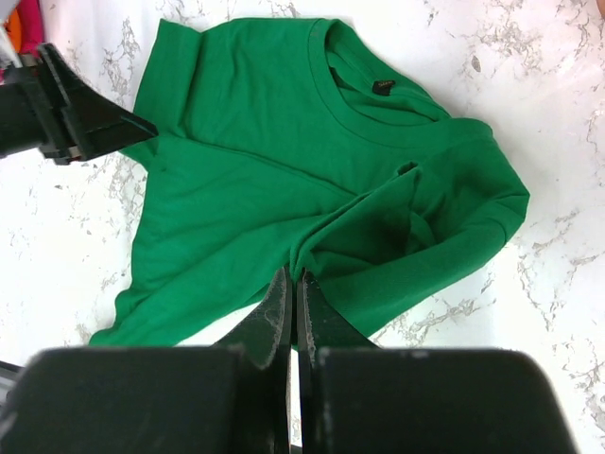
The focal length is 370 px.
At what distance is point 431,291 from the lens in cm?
18.8

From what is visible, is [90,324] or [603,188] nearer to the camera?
[603,188]

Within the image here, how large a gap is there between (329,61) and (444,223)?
176 millimetres

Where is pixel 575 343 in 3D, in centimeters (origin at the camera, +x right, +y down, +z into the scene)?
(20.6, 8.7, 27.4)

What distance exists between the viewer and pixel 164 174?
0.424 metres

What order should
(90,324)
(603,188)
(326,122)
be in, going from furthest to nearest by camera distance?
1. (90,324)
2. (326,122)
3. (603,188)

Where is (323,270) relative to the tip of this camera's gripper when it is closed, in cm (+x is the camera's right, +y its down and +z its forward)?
(1.2, -0.2, 1.3)

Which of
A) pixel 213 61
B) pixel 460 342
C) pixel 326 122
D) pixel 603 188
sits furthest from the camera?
pixel 213 61

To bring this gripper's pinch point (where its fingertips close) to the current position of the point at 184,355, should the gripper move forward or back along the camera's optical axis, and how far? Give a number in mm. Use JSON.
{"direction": "back", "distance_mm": 115}

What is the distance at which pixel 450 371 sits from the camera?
0.033m

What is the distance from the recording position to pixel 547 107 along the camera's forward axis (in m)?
0.274

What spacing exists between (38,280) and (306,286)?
0.591 meters

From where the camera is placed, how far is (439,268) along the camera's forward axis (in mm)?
190

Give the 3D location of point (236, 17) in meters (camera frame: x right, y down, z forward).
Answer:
(-0.067, -0.221, 0.386)

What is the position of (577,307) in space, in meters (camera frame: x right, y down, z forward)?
(0.206, 0.060, 0.273)

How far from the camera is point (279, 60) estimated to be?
1.182ft

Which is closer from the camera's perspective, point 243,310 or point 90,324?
point 243,310

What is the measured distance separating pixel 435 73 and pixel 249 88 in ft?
0.595

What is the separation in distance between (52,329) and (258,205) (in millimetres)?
406

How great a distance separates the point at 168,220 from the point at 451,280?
1.082 ft

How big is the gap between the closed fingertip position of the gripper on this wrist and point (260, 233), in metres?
0.207

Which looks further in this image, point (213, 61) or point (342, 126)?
point (213, 61)

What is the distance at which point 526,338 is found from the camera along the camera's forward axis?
287 millimetres

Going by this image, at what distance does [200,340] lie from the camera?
0.426 m

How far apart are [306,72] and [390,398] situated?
1.150ft

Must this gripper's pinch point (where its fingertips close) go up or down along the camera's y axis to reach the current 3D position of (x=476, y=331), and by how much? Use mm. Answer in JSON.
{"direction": "down", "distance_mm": 64}

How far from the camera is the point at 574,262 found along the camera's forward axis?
0.272 m
